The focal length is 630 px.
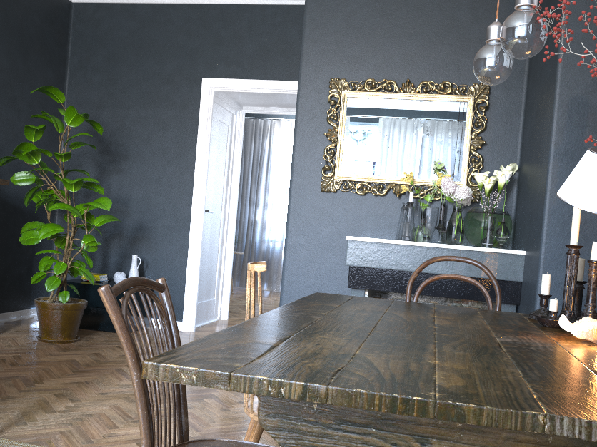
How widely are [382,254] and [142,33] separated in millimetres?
3528

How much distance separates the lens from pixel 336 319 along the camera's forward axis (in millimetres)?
1785

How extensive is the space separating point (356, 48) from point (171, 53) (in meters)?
2.19

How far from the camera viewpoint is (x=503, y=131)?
4.09 m

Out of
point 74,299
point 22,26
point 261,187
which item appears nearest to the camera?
point 74,299

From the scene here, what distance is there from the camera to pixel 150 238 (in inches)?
228

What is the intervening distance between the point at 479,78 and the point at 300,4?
13.4 ft

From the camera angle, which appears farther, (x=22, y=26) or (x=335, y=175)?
(x=22, y=26)

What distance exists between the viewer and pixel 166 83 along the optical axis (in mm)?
5815

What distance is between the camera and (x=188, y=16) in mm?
5792

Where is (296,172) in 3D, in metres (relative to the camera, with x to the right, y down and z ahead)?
(-0.02, -0.35, 4.37)

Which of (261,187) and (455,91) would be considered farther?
(261,187)

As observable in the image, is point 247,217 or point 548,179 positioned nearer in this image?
point 548,179

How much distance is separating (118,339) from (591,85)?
3801 millimetres

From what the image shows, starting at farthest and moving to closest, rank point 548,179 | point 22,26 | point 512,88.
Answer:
point 22,26 > point 512,88 > point 548,179

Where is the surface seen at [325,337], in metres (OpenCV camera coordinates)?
(0.06, 0.26, 1.45)

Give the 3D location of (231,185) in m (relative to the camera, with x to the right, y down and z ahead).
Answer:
(-0.70, -0.40, 6.57)

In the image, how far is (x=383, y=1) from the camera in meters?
4.28

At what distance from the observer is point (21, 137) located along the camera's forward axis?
544 centimetres

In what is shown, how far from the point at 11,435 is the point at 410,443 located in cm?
216

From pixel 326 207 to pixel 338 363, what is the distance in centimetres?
318

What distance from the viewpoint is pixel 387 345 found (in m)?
1.41

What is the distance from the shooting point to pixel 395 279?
11.9 feet
